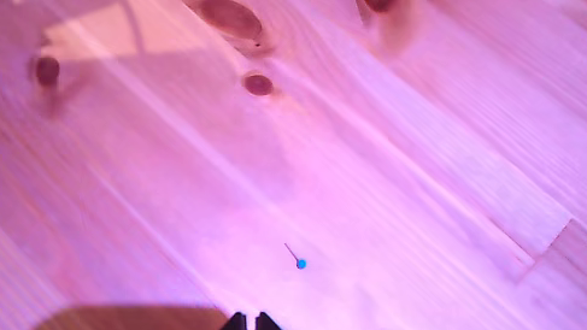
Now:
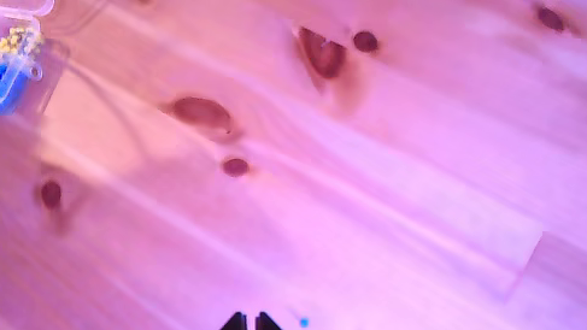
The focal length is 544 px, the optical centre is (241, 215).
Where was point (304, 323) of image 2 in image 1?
[302, 264]
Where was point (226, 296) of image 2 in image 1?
[221, 220]
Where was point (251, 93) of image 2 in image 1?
[290, 8]
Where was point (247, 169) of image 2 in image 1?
[270, 89]
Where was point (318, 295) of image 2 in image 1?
[322, 238]
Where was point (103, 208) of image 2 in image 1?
[103, 98]
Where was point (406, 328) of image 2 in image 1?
[408, 290]
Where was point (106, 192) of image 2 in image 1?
[110, 81]
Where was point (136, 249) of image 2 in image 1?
[133, 150]
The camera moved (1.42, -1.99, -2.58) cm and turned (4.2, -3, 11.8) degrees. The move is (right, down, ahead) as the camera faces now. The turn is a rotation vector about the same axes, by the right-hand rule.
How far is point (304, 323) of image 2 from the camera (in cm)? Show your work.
In image 1: (302, 264)
Lens distortion: small
Corrected for the turn = (302, 264) rotated by (-4.2, 3, -11.8) degrees = (345, 288)
Disparity in x = 345 - 304 = 41 px
Pixels from centre = 345 - 241 = 104 px
Depth = (focal length × move right - pixels from centre × move ahead) / disparity = (544 × 1.42 - 104 × (-2.58)) / 41 = (772.48 - (-268.32)) / 41 = 1040.8 / 41 = 25.4 cm
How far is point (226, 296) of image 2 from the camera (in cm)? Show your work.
In image 1: (221, 220)
Lens distortion: small
Corrected for the turn = (221, 220) rotated by (-4.2, 3, -11.8) degrees = (255, 261)
Disparity in y = 261 - 296 = -35 px
Pixels from centre = 261 - 215 = 46 px
Depth = (focal length × move down - pixels from centre × move ahead) / disparity = (544 × (-1.99) - 46 × (-2.58)) / (-35) = (-1082.56 - (-118.68)) / (-35) = -963.88 / (-35) = 27.5 cm
